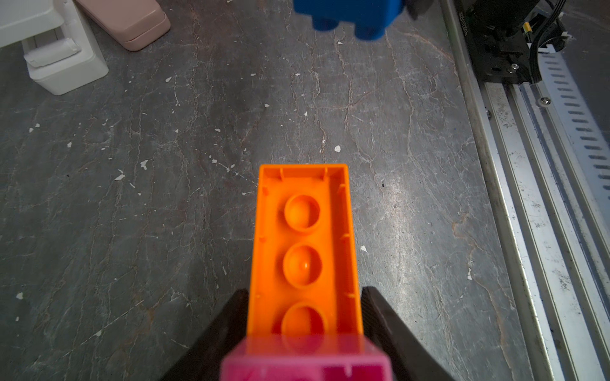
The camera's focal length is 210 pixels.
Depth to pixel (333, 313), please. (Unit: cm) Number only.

6.8

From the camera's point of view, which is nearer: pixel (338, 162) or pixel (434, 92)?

pixel (338, 162)

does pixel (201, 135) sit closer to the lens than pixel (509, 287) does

no

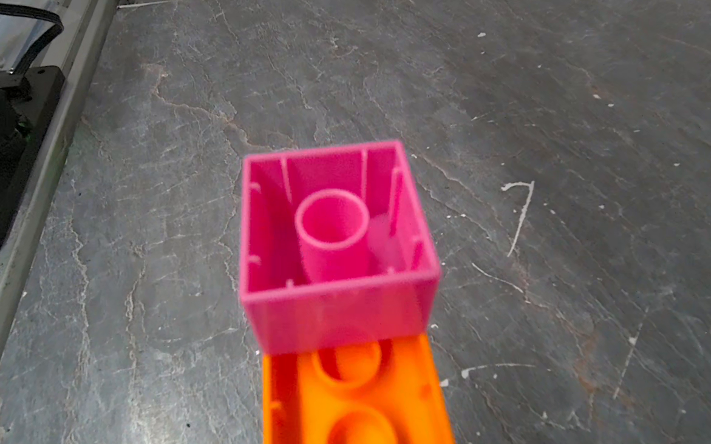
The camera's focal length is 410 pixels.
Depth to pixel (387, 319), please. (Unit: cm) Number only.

7.3

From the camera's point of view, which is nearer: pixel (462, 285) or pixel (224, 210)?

pixel (462, 285)

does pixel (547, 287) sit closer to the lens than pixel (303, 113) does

yes

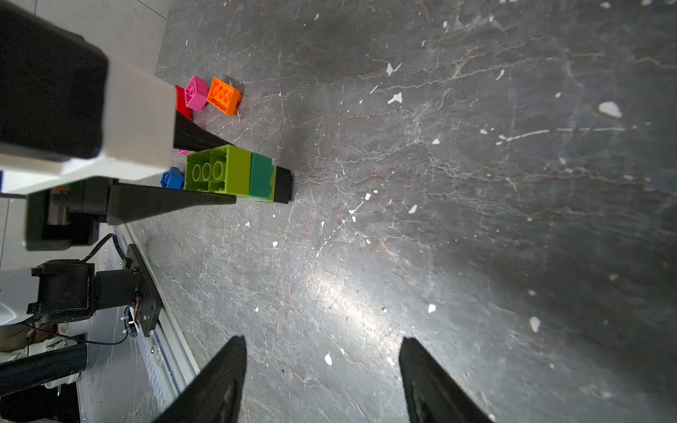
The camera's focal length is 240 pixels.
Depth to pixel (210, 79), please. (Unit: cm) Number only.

36.5

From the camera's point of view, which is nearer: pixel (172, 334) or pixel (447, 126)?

pixel (447, 126)

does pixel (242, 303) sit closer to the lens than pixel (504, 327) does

no

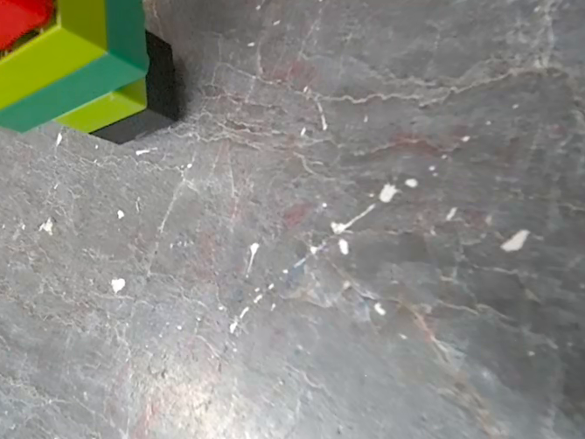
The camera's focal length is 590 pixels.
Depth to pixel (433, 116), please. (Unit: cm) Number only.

18.9

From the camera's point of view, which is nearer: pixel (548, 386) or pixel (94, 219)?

pixel (548, 386)

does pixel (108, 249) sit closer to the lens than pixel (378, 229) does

no

